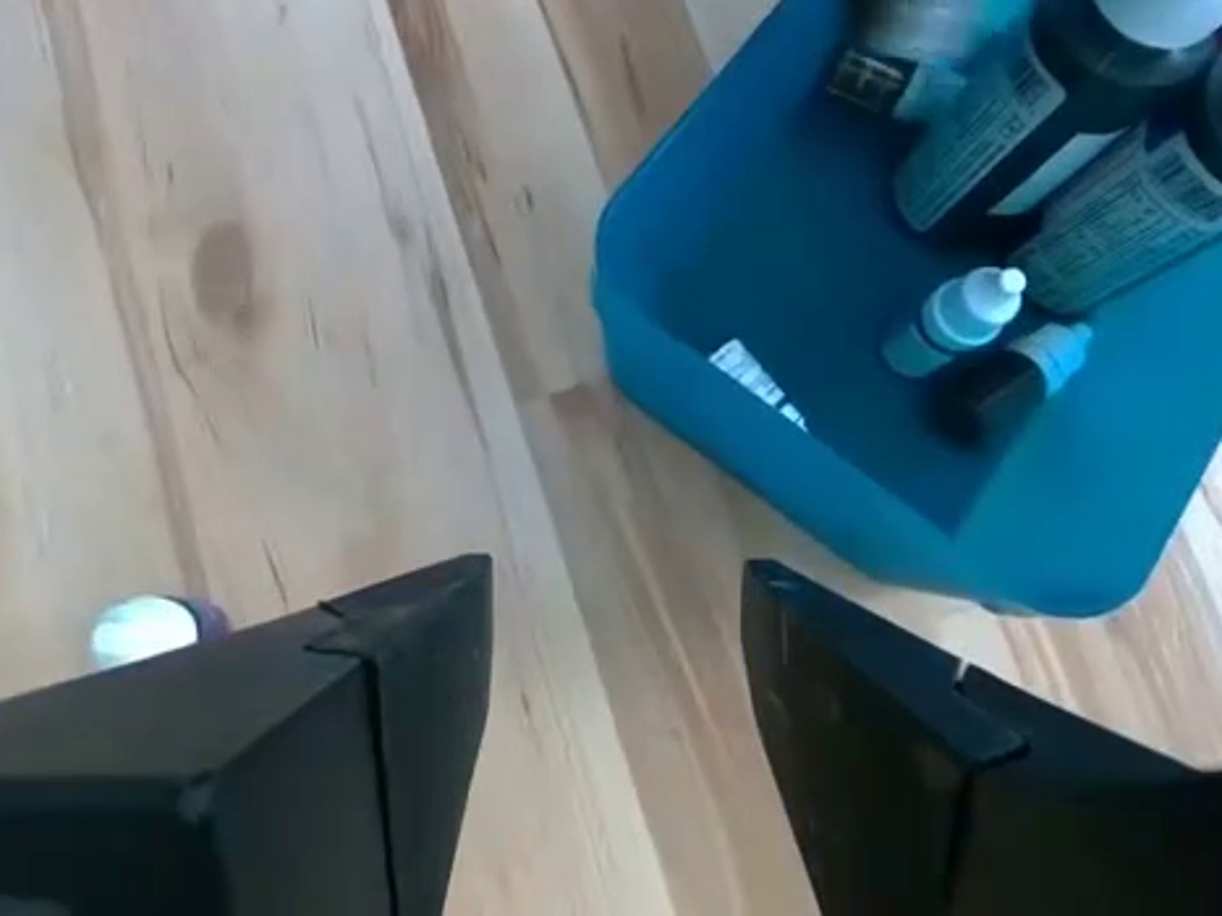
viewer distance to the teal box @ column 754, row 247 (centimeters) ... 24.0
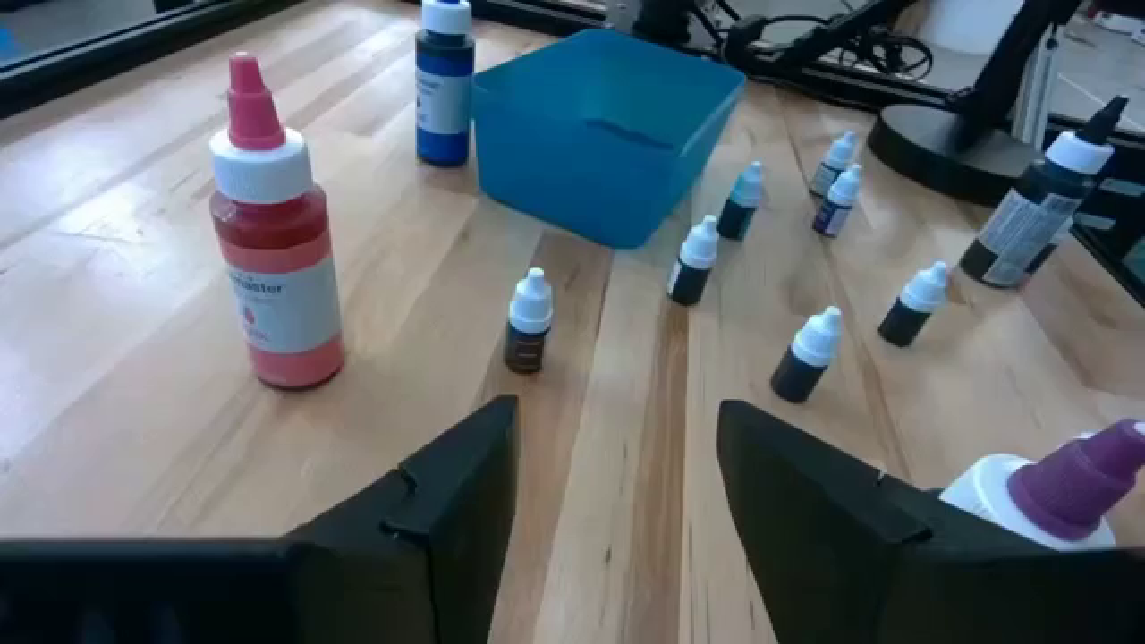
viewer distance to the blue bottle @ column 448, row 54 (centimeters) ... 33.0
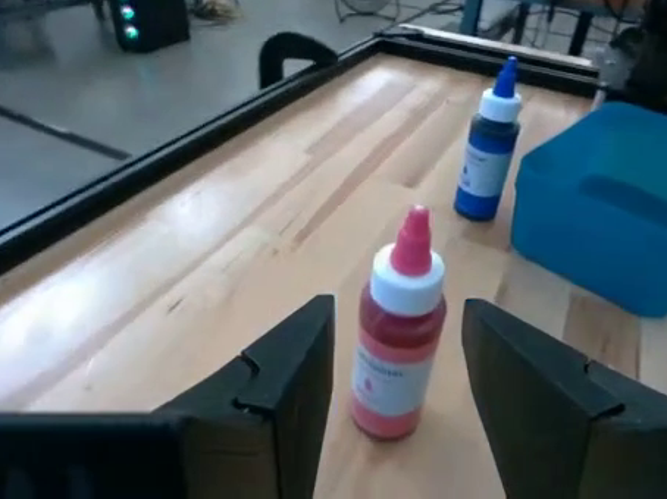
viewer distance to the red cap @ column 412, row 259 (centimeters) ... 16.7
